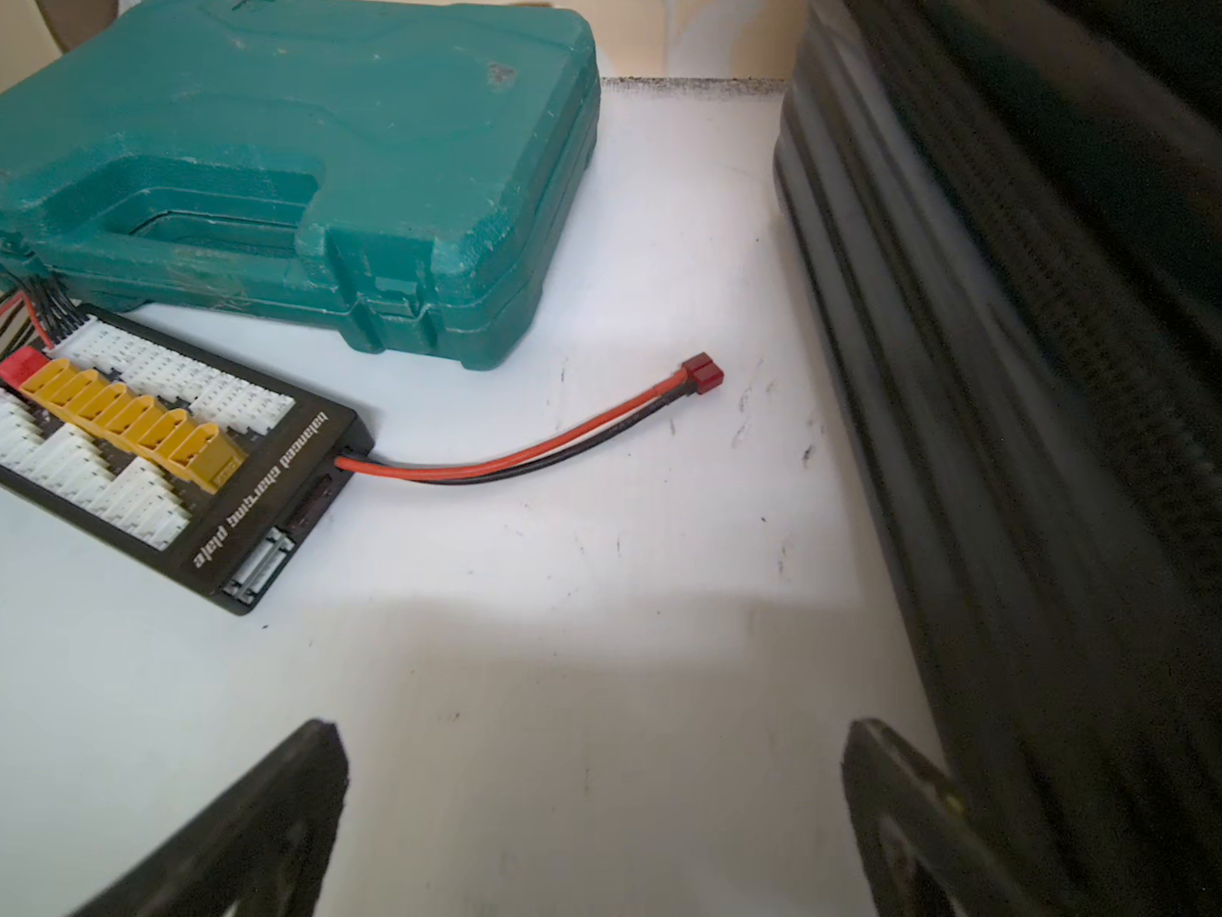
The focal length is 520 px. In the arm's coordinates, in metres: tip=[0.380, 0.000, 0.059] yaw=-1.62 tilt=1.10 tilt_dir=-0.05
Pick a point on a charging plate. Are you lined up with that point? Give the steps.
Charging plate: at (138, 451)
Where the gripper would land if lowered straight down: (592, 776)
Gap right in the picture: about -0.149 m
Gap up in the picture: about 0.085 m
Picture right, in the arm's axes = (cos(yaw), sin(yaw)) = (cos(-1.62), sin(-1.62)) = (-0.049, -0.999)
Picture up, in the arm's axes = (-sin(yaw), cos(yaw)) = (0.999, -0.049)
Move = gap right * picture right + gap up * picture up = -0.149 * (-0.049, -0.999) + 0.085 * (0.999, -0.049) = (0.092, 0.145) m
Target = tip + move = (0.380, 0.000) + (0.092, 0.145) = (0.472, 0.145) m
Distance to move = sqrt(0.092^2 + 0.145^2) = 0.172 m
Lined up (within 0.02 m)? 0.172 >= 0.02, so no
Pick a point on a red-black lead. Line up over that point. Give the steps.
Red-black lead: at (538, 451)
Where the gripper would land if lowered straight down: (592, 776)
Gap right in the picture: about -0.020 m
Gap up in the picture: about 0.091 m
Picture right, in the arm's axes = (cos(yaw), sin(yaw)) = (cos(-1.62), sin(-1.62)) = (-0.049, -0.999)
Picture up, in the arm's axes = (-sin(yaw), cos(yaw)) = (0.999, -0.049)
Move = gap right * picture right + gap up * picture up = -0.020 * (-0.049, -0.999) + 0.091 * (0.999, -0.049) = (0.092, 0.016) m
Target = tip + move = (0.380, 0.000) + (0.092, 0.016) = (0.472, 0.016) m
Distance to move = sqrt(0.092^2 + 0.016^2) = 0.093 m
Lined up before moving (within 0.02 m)? 0.093 >= 0.02, so no
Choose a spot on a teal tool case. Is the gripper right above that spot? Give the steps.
Teal tool case: at (258, 170)
Where the gripper would land if lowered straight down: (592, 776)
Gap right in the picture: about -0.129 m
Gap up in the picture: about 0.182 m
Picture right, in the arm's axes = (cos(yaw), sin(yaw)) = (cos(-1.62), sin(-1.62)) = (-0.049, -0.999)
Picture up, in the arm's axes = (-sin(yaw), cos(yaw)) = (0.999, -0.049)
Move = gap right * picture right + gap up * picture up = -0.129 * (-0.049, -0.999) + 0.182 * (0.999, -0.049) = (0.188, 0.120) m
Target = tip + move = (0.380, 0.000) + (0.188, 0.120) = (0.568, 0.120) m
Distance to move = sqrt(0.188^2 + 0.120^2) = 0.223 m
Lined up (within 0.02 m)? 0.223 >= 0.02, so no
